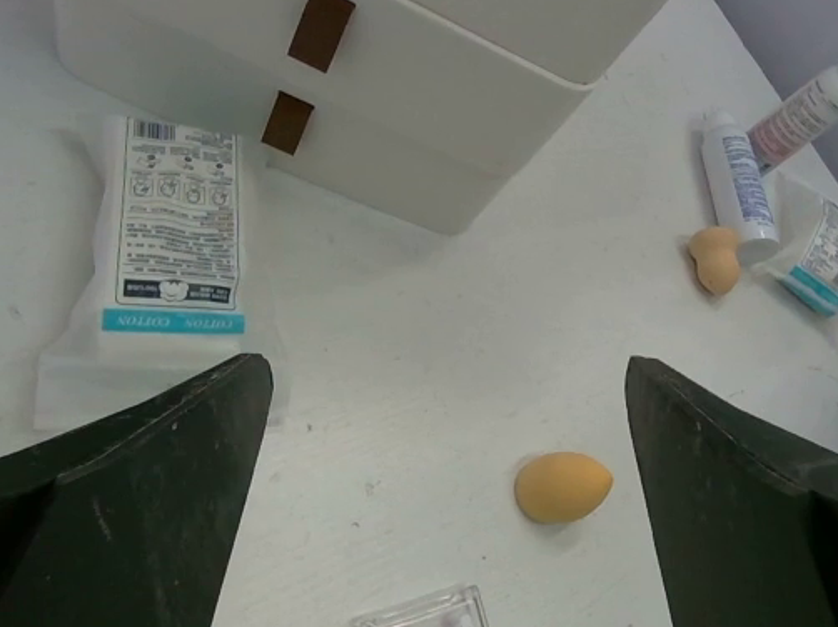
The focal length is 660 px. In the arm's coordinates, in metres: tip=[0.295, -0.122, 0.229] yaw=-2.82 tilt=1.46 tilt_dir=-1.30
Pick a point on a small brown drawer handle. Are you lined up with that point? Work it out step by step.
Small brown drawer handle: at (289, 115)
Spot straight below the gripper: (260, 544)
Error right in the picture ≈ -0.035 m (as if seen from straight overhead; perspective puts the point's pixel right of the landing spot)
Error up in the picture ≈ 0.210 m
Picture right, in the arm's axes = (cos(yaw), sin(yaw)) = (cos(-2.82), sin(-2.82)) = (-0.949, -0.316)
Picture up, in the arm's axes = (-sin(yaw), cos(yaw)) = (0.316, -0.949)
Move = error right * picture right + error up * picture up = -0.035 * (-0.949, -0.316) + 0.210 * (0.316, -0.949) = (0.100, -0.188) m
Target = tip + move = (0.295, -0.122) + (0.100, -0.188) = (0.395, -0.310) m
Length of the move = sqrt(0.100^2 + (-0.188)^2) = 0.213 m
Lined up (within 0.02 m)? 0.213 >= 0.02, so no
